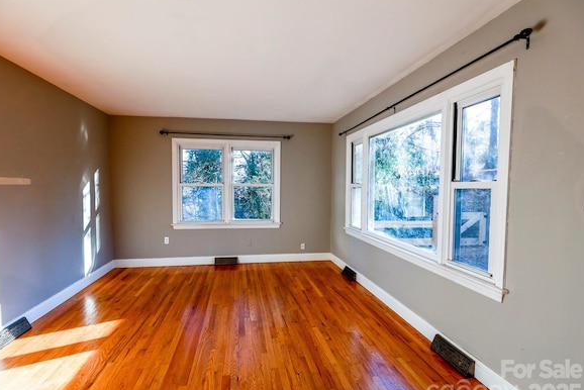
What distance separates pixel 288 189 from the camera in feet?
14.6

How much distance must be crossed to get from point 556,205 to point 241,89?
2.80 metres

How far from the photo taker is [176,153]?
4.07 meters

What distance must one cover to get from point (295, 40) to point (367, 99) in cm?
161

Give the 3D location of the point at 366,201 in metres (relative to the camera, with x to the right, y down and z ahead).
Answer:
(0.97, 0.09, 3.38)

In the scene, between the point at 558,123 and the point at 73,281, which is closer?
the point at 558,123

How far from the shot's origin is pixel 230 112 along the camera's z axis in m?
3.83

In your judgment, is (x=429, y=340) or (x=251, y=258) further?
(x=251, y=258)

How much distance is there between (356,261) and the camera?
3.64 metres

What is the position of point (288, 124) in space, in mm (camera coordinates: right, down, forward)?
(-75, -1215, 4425)

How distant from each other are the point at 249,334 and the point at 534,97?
8.50ft

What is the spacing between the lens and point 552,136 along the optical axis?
140cm

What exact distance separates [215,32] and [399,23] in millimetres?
1299

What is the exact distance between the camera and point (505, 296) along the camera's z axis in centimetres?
161

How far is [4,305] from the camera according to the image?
2047 millimetres

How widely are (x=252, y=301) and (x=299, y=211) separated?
198cm

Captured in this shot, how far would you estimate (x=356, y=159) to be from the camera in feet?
12.5

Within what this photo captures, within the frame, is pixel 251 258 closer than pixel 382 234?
No

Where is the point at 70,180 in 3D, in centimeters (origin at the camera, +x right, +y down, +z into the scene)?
(-270, -18, 296)

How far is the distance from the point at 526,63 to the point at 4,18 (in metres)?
3.29

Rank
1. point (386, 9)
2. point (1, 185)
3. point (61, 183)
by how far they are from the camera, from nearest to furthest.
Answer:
point (386, 9) < point (1, 185) < point (61, 183)

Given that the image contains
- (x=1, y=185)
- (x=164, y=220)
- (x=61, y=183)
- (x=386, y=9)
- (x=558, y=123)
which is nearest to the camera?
(x=558, y=123)

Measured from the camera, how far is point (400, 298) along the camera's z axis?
8.61 ft
